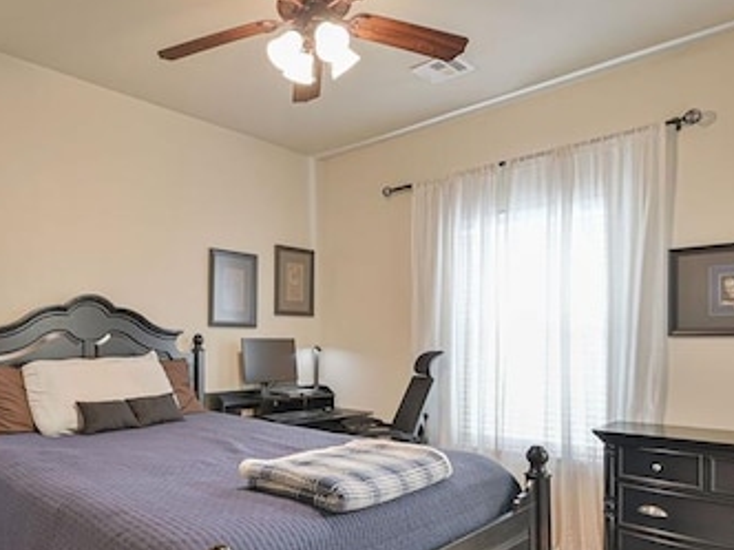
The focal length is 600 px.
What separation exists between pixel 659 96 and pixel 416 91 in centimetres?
126

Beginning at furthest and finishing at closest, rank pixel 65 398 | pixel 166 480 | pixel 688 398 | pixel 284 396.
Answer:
1. pixel 284 396
2. pixel 688 398
3. pixel 65 398
4. pixel 166 480

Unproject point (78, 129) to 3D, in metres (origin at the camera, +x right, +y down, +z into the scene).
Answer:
(-1.69, -0.85, 3.40)

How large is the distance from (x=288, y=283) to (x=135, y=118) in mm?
1666

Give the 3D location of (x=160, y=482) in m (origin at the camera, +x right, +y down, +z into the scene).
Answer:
(-0.65, 0.65, 1.76)

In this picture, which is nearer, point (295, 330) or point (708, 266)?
point (708, 266)

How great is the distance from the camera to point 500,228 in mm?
4034

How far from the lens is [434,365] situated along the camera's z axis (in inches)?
165

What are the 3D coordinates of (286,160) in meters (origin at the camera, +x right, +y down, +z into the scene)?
(-0.67, -0.89, 4.87)

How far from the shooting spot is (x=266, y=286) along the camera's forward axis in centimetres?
455

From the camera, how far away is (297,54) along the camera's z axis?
2.38 metres

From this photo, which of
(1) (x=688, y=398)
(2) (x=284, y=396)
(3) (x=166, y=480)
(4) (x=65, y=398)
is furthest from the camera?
(2) (x=284, y=396)

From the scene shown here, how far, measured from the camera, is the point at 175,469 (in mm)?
1968

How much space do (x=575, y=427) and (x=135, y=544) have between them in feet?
9.47

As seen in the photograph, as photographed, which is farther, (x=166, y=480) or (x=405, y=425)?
(x=405, y=425)

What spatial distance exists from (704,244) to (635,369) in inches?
27.3

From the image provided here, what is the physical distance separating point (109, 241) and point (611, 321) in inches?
114

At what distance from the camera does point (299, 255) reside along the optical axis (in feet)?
15.9

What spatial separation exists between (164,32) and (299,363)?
2652mm

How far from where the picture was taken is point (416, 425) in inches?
143

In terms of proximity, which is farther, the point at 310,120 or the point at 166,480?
the point at 310,120

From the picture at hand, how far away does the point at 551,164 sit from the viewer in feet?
12.7

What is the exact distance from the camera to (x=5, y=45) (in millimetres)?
2991
